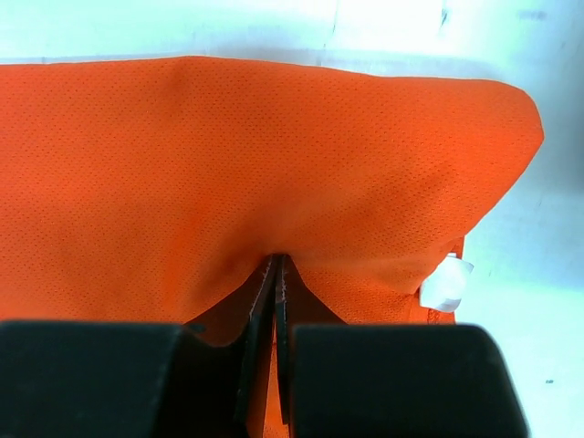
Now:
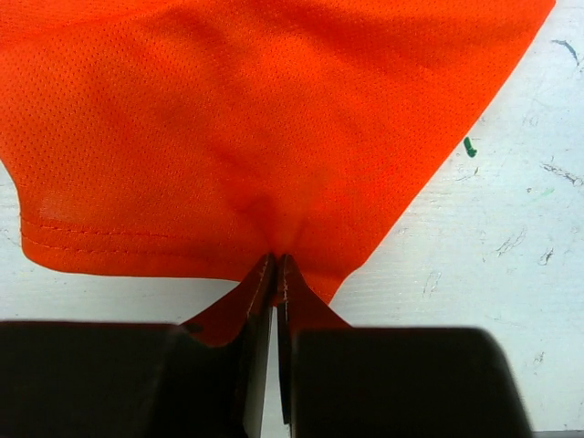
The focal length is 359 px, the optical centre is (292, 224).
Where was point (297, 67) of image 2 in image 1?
out of view
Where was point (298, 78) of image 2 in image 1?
out of view
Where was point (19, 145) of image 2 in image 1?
out of view
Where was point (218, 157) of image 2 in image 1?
out of view
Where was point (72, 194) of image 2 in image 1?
out of view
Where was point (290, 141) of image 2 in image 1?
out of view
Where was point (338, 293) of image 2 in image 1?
out of view
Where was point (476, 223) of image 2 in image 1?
out of view
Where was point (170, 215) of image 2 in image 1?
out of view
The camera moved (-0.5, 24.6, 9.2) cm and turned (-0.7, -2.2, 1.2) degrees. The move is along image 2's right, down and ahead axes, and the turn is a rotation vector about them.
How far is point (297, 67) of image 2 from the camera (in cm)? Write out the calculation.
Same point in image 1: out of view, so can't triangulate
Depth ≈ 12.2 cm
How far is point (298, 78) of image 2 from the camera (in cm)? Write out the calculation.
Same point in image 1: out of view, so can't triangulate
Depth ≈ 12.3 cm
